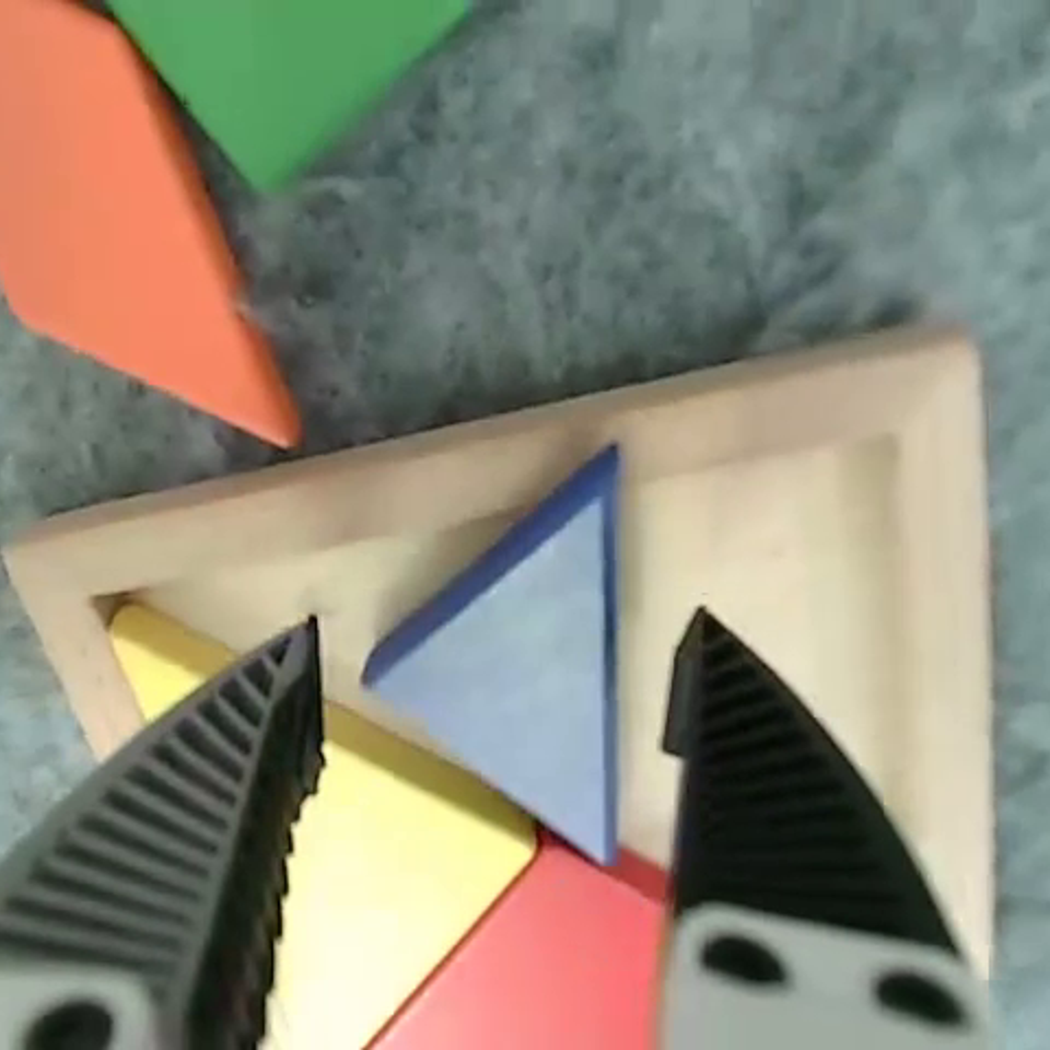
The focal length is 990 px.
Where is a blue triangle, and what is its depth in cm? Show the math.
Pixel: (528, 659)
Opposite edges: (373, 650), (616, 654)
Apparent span = √((616 − 373)² + (654 − 650)²) = 243 px
Actual span ≈ 3.3 cm
Distance from the camera = focal length × actual span / apparent span = 990 × 3.3 / 243 = 13.4 cm
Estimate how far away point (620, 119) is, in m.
0.11
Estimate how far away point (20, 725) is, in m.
0.15
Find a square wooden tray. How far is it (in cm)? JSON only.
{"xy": [779, 418], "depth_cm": 11.6}
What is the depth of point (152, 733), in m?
0.10
